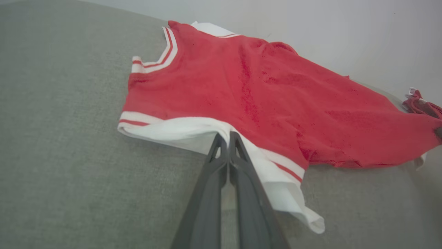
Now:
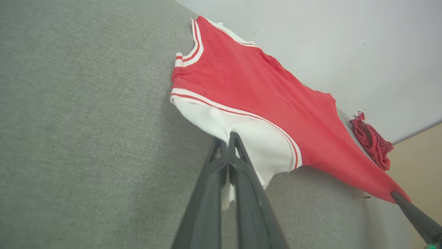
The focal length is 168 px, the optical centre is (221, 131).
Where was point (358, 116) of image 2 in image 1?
[412, 95]
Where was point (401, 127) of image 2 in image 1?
out of view
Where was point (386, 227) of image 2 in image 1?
out of view
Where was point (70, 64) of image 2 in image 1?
[102, 124]
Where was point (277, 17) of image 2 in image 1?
[290, 12]
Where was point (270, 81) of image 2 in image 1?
[308, 83]
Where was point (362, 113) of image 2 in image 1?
[416, 91]
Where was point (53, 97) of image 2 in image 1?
[91, 166]
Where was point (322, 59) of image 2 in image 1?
[349, 41]
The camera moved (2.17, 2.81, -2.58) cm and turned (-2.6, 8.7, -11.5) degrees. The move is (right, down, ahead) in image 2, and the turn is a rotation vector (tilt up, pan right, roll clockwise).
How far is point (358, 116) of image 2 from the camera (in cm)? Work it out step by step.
Same point in image 1: (412, 95)
Lens distortion: too large to triangulate
Depth ≈ 52.1 cm
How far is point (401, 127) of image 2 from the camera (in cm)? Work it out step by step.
Same point in image 1: out of view, so can't triangulate
Depth ≈ 99.3 cm
